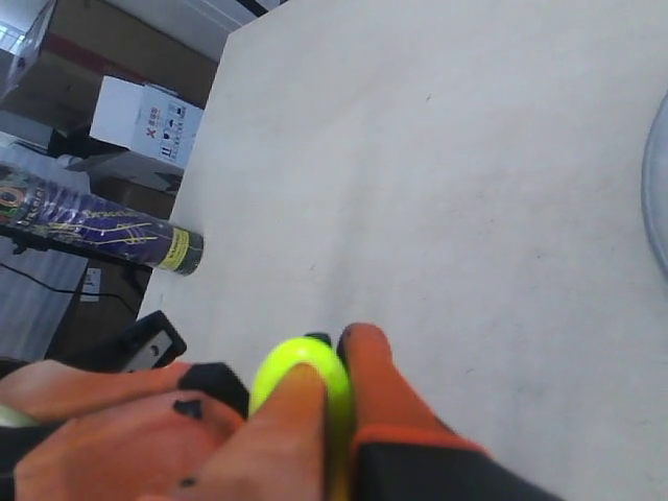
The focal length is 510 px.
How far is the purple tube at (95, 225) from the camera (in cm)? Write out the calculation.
True size ~ 6.2 cm
Opposite edges: (87, 248), (105, 199)
Size in pixels = sqrt((105 - 87)**2 + (248 - 199)**2) = 52 px
Distance = focal length * true size / size in pixels = 510 * 6.2 / 52 = 60.8 cm
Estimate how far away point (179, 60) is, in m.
1.929
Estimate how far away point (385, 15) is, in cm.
57.5
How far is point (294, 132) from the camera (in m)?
0.640
